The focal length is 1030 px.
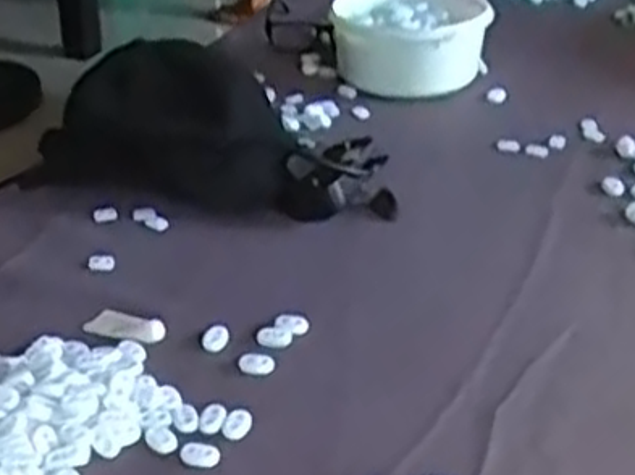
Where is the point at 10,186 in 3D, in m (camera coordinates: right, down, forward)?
(-0.286, -0.048, 0.950)

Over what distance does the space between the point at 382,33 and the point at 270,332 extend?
0.48 meters

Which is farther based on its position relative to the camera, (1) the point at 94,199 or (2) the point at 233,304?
(1) the point at 94,199

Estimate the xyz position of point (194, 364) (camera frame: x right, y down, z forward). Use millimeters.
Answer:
(-83, 85, 689)

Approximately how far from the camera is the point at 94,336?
2.369 ft

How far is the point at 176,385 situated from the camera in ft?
2.15

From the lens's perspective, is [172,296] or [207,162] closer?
[172,296]

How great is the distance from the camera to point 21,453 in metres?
0.58

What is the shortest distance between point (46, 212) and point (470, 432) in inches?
18.71

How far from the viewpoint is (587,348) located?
2.301 feet

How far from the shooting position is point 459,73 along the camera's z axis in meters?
1.11

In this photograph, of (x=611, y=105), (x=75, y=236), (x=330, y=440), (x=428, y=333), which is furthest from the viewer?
(x=611, y=105)

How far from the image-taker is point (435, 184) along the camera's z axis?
0.91 m

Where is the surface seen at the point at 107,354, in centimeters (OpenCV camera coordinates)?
(-14.0, 7.8, 68.2)

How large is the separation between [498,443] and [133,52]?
0.46 meters

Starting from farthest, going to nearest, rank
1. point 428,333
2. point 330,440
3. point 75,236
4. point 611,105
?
point 611,105 → point 75,236 → point 428,333 → point 330,440

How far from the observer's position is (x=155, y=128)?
0.90 m

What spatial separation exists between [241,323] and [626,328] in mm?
263

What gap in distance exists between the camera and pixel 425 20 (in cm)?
112.9

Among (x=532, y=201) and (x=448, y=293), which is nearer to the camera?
(x=448, y=293)

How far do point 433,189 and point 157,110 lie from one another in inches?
9.71

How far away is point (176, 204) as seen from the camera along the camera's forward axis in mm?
889

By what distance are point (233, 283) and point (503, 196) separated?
10.75 inches
